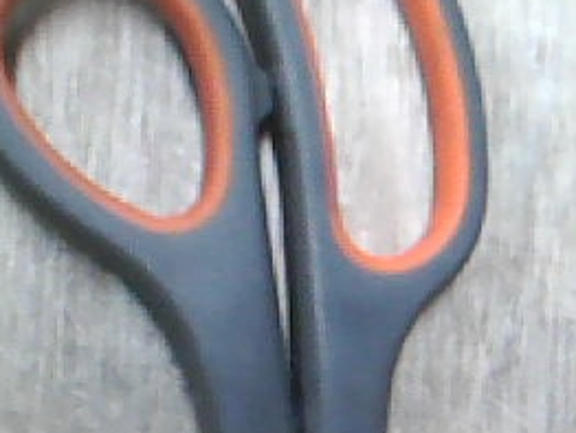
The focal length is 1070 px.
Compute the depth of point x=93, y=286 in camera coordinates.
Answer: 16.6 cm
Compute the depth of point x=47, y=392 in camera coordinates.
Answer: 16.2 cm
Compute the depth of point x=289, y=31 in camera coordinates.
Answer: 17.3 cm
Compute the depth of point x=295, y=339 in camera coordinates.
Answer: 16.6 cm
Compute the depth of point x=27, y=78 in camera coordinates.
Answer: 17.0 cm
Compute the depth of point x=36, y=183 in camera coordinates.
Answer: 15.9 cm
